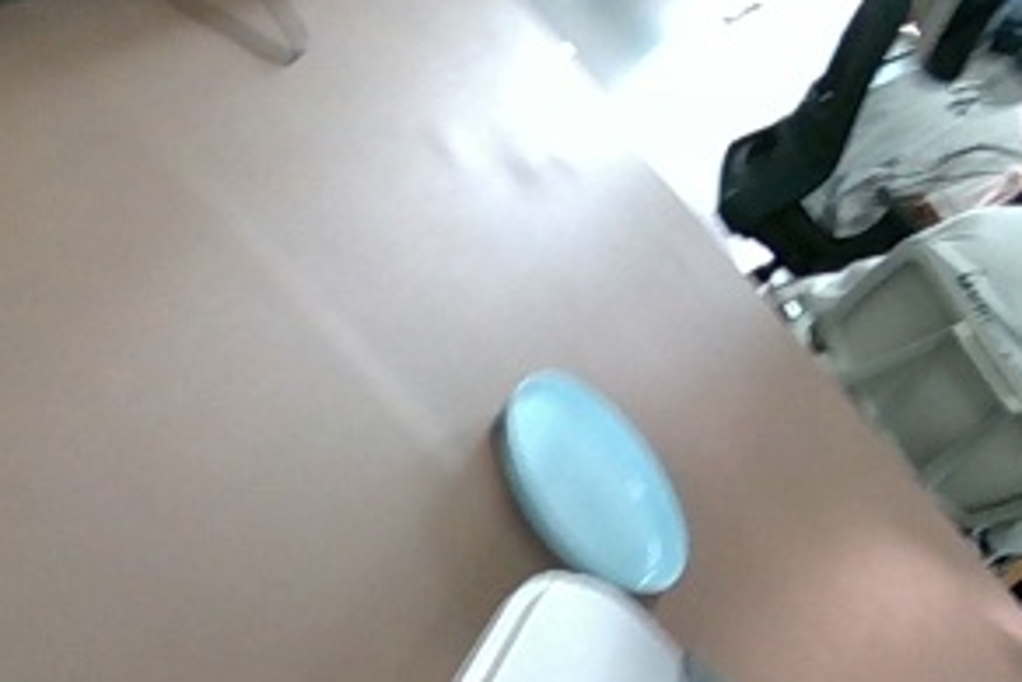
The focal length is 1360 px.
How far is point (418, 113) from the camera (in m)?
1.183
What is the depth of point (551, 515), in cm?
93.3
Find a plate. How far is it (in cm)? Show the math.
Position in the image: (589, 484)
Edges: (518, 385), (665, 590)
Span in pixels = sqrt((665 - 518)**2 + (590 - 385)**2) = 252 px
Real span ~ 18.3 cm
Depth = focal length * real span / span in pixels = 1360 * 18.3 / 252 = 98.8 cm
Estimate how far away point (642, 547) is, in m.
0.994
